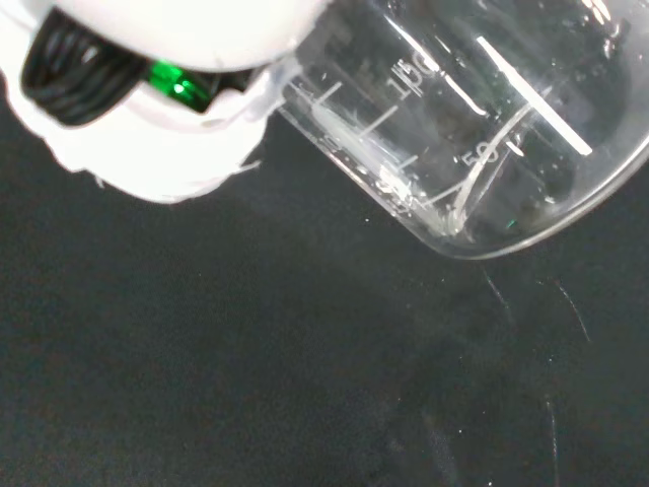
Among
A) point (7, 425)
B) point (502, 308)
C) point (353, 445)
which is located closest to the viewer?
point (7, 425)

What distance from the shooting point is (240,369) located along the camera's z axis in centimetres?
23.6

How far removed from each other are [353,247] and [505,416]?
3.82 inches

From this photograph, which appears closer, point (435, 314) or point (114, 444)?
point (114, 444)

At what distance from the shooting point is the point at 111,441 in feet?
0.721

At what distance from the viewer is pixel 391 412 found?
25.0 cm

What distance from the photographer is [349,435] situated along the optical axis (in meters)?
0.244

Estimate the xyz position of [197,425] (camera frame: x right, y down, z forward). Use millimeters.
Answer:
(-48, 67, 229)

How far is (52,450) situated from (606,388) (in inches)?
9.03

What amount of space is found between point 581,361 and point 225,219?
0.169m

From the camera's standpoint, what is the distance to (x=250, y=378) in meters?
0.237

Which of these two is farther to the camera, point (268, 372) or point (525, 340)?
point (525, 340)

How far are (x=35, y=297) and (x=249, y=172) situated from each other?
9.1 centimetres

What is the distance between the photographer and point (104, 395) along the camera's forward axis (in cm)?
22.2

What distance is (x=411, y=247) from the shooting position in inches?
10.43

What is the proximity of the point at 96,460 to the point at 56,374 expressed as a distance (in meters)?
0.033

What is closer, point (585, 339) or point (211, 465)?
point (211, 465)

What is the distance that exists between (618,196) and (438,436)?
0.145m

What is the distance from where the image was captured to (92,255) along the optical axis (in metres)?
0.228

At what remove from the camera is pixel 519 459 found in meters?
0.263

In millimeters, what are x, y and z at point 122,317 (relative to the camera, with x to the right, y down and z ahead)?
(-75, 27, 228)

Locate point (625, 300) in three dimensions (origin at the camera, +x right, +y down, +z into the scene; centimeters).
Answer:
(13.8, 2.6, 29.1)

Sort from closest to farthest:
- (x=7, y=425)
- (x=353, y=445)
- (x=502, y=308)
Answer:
(x=7, y=425) < (x=353, y=445) < (x=502, y=308)
